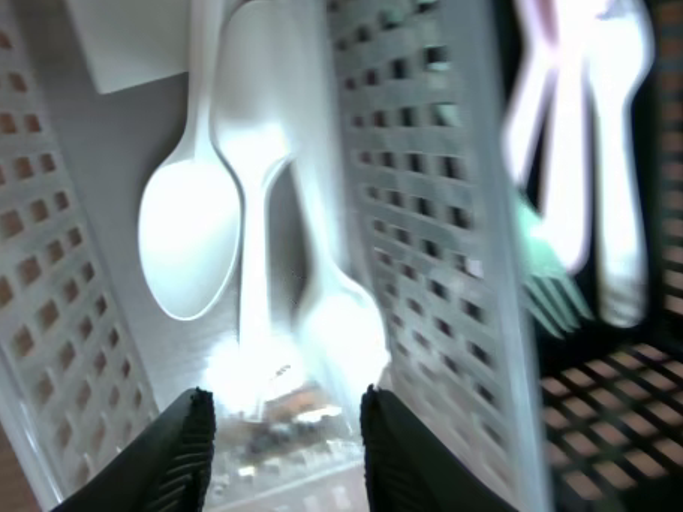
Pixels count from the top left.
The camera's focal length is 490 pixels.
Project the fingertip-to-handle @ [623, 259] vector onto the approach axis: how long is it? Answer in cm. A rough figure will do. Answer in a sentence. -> To be level with the handle @ [623, 259], the gripper must still advance 12cm.
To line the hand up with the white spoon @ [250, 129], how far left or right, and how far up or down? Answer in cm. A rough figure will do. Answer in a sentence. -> Lining up the fingers on the white spoon @ [250, 129] means moving them 1cm left and 3cm up.
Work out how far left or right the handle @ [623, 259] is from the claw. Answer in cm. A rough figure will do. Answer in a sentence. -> The lateral shift required before the jaws line up with the handle @ [623, 259] is 15cm right.
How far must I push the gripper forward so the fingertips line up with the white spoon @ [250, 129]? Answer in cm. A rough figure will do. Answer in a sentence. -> To be level with the white spoon @ [250, 129], the gripper must still advance 11cm.
